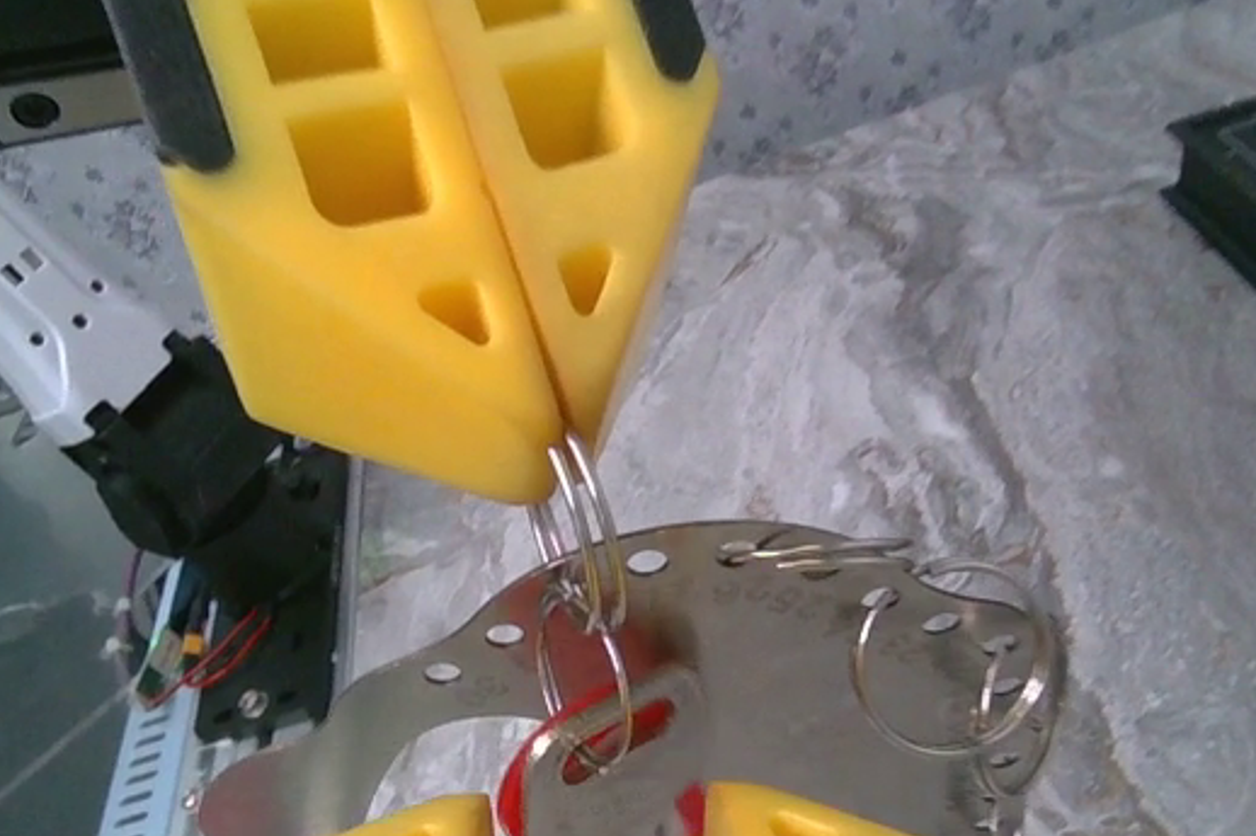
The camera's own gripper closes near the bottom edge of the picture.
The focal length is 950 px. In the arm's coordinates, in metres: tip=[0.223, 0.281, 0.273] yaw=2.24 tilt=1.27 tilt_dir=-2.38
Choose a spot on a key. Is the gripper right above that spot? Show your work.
Key: pixel (631, 803)
Going straight down, the gripper lands: below the picture
Offset right in the picture ≈ -0.001 m
Offset up in the picture ≈ 0.013 m
Picture right, in the arm's axes = (cos(yaw), sin(yaw)) = (cos(2.24), sin(2.24)) = (-0.620, 0.784)
Picture up, in the arm's axes = (-sin(yaw), cos(yaw)) = (-0.784, -0.620)
Move = offset right × picture right + offset up × picture up = -0.001 × (-0.620, 0.784) + 0.013 × (-0.784, -0.620) = (-0.010, -0.009) m
New position = tip + move = (0.223, 0.281) + (-0.010, -0.009) = (0.213, 0.272) m
Length of the move = √((-0.010)² + (-0.009)²) = 0.013 m
Lined up (within 0.02 m)? 0.013 < 0.02, so yes
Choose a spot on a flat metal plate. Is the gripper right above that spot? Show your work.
Flat metal plate: pixel (781, 621)
Going straight down, the gripper lands: below the picture
Offset right in the picture ≈ 0.022 m
Offset up in the picture ≈ 0.029 m
Picture right, in the arm's axes = (cos(yaw), sin(yaw)) = (cos(2.24), sin(2.24)) = (-0.620, 0.784)
Picture up, in the arm's axes = (-sin(yaw), cos(yaw)) = (-0.784, -0.620)
Move = offset right × picture right + offset up × picture up = 0.022 × (-0.620, 0.784) + 0.029 × (-0.784, -0.620) = (-0.036, -0.001) m
New position = tip + move = (0.223, 0.281) + (-0.036, -0.001) = (0.187, 0.280) m
Length of the move = √((-0.036)² + (-0.001)²) = 0.036 m
Lined up (within 0.02 m)? 0.036 ≥ 0.02, so no
